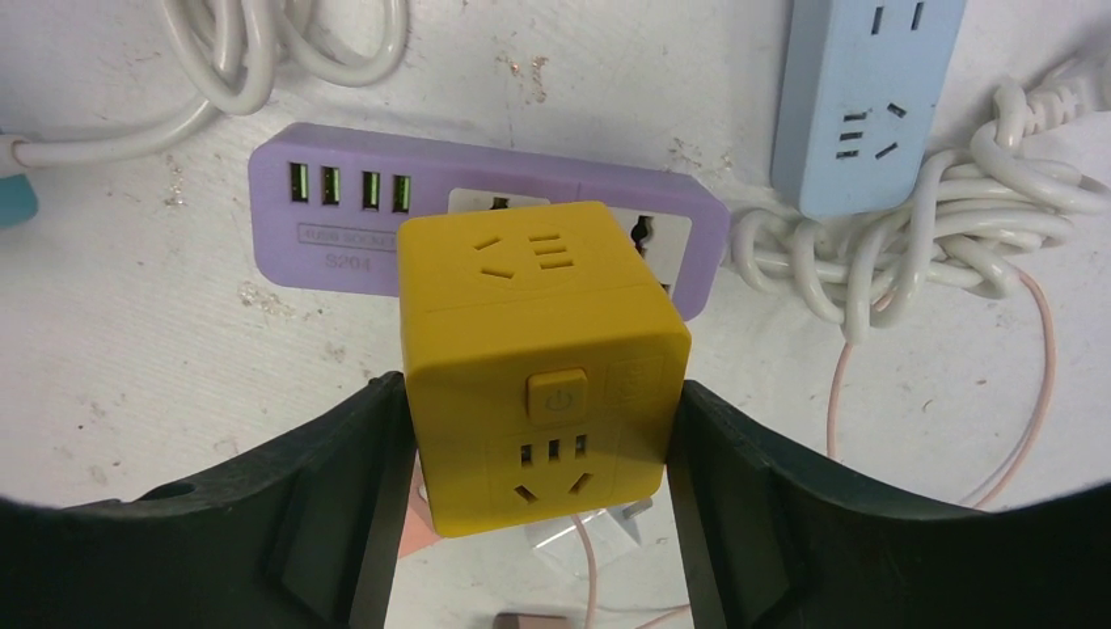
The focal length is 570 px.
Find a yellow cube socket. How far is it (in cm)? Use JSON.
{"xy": [545, 337], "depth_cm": 11.2}
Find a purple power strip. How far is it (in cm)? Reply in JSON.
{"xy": [341, 180], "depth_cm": 17.7}
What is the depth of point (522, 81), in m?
0.198
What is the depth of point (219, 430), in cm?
25.1
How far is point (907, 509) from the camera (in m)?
0.060
